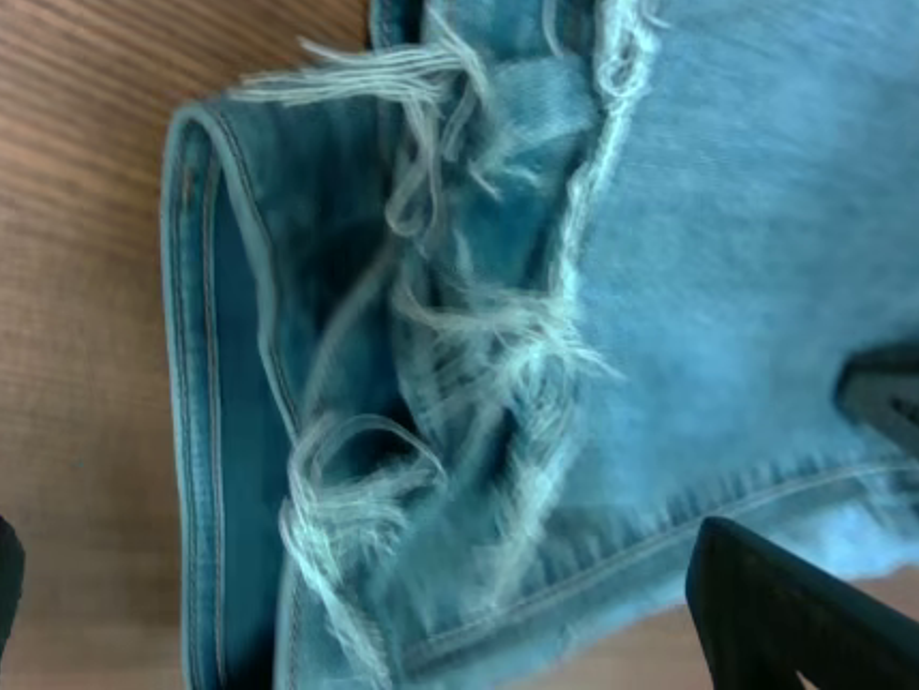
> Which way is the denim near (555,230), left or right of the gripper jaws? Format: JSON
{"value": "right"}
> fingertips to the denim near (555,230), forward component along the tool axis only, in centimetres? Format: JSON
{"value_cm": 8.4}
